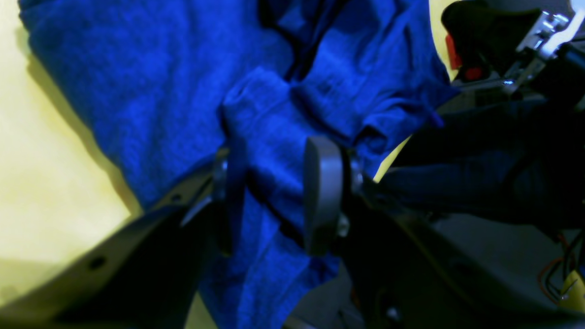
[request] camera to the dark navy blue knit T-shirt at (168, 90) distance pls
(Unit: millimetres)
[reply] 116 mm
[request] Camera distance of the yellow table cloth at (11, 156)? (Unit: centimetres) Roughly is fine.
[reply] 11 cm
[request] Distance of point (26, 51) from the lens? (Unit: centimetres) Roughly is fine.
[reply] 11 cm
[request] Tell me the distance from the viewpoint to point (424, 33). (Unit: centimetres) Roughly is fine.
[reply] 36 cm
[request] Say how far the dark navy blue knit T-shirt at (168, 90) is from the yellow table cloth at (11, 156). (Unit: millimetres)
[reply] 66 mm
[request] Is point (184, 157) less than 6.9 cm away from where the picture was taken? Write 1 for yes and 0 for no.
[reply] 0
